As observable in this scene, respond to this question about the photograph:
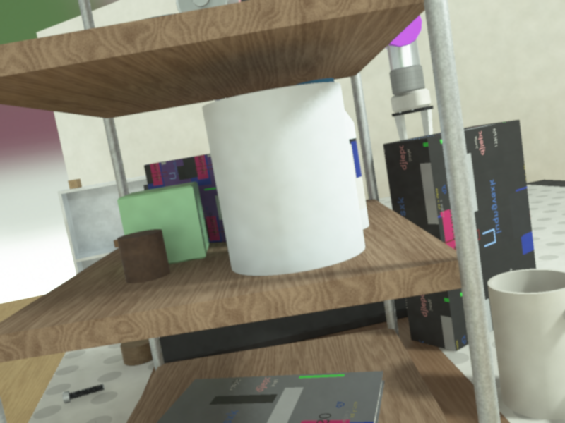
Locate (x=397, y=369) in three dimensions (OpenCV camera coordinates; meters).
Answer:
(0.106, 0.145, 0.496)

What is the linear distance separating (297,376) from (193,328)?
23.4 cm

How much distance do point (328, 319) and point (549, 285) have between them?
290 mm

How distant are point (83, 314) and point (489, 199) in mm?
438

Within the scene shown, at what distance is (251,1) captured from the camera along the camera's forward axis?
0.265 metres

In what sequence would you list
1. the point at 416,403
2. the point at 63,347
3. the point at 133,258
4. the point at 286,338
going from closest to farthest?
the point at 63,347 → the point at 133,258 → the point at 416,403 → the point at 286,338

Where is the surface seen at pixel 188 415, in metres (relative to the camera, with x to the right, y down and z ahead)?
(-0.079, 0.172, 0.454)

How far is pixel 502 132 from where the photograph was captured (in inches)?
23.25

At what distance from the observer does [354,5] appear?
0.265 meters

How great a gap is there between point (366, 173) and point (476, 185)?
0.115 metres

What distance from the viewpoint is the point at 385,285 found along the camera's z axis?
0.283 m

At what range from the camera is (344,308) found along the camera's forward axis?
703 mm

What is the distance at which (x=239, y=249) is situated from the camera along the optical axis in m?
0.327

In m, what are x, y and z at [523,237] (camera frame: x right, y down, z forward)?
(0.276, 0.030, 0.616)

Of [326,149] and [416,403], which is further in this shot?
[416,403]

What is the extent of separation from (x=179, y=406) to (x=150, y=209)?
0.190 m

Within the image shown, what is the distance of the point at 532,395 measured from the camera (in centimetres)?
40.7

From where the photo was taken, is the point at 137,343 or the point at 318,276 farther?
the point at 137,343

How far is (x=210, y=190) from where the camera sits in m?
0.458

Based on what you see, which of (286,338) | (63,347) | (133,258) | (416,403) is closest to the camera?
(63,347)

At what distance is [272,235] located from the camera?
31.2cm

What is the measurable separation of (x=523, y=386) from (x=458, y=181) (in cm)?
22.6

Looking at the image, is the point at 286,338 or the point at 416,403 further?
the point at 286,338
